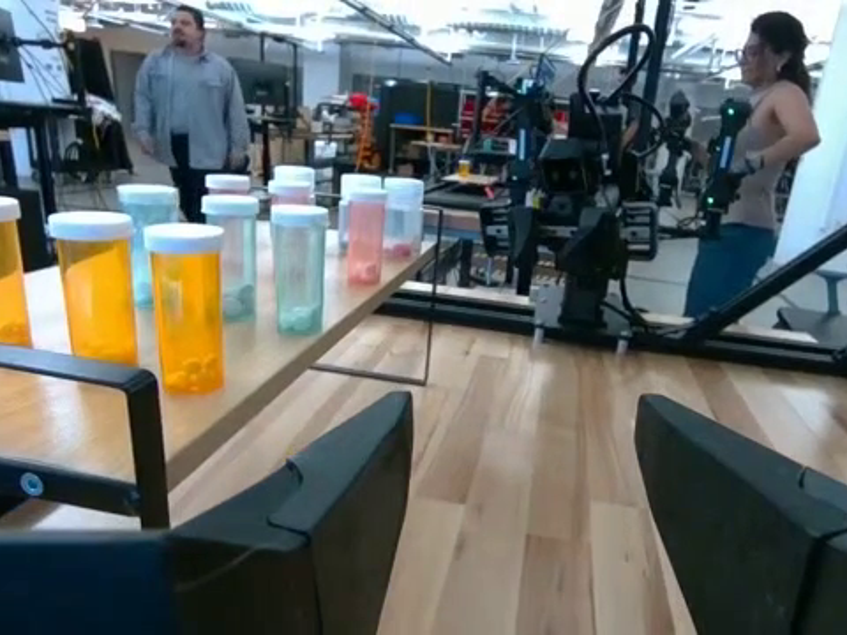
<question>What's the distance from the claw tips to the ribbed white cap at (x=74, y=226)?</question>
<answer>around 19.3 centimeters</answer>
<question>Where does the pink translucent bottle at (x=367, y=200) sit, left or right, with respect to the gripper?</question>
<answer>left</answer>
